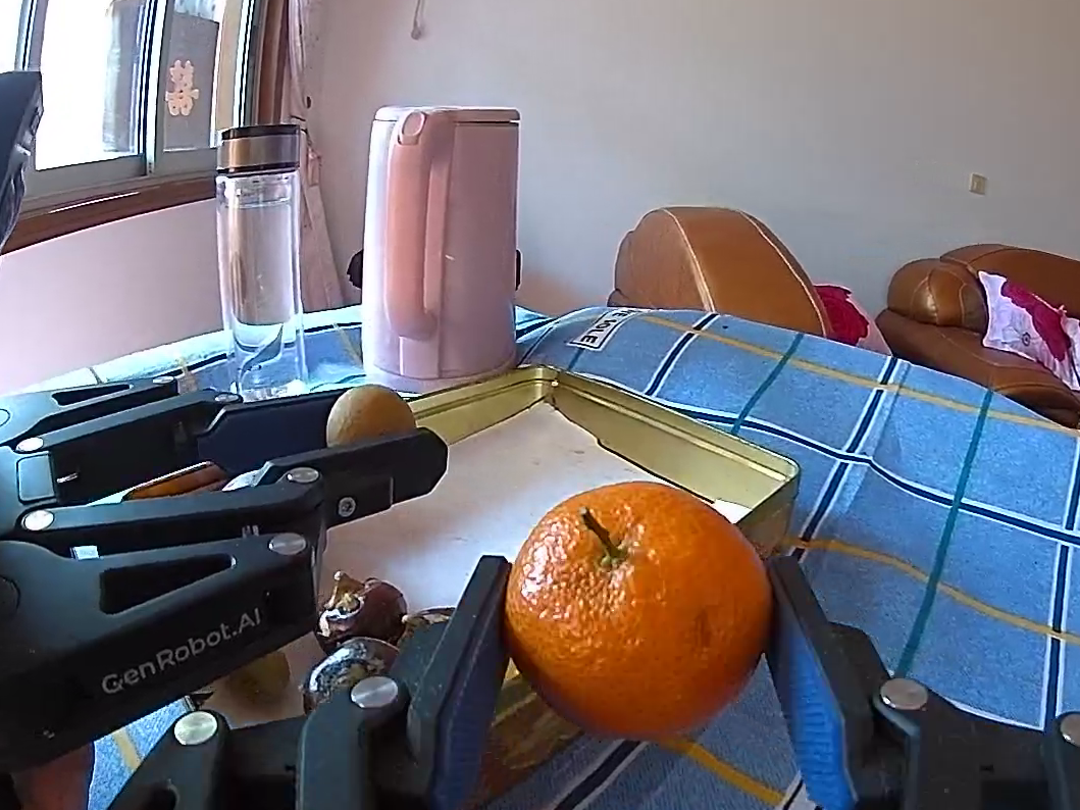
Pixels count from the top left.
From the image, the width of the large orange seen at (639, 602) is estimated at 0.04 meters.
Given the pink kettle seen at (442, 188) and the large orange seen at (639, 602), the farther one from the lens is the pink kettle.
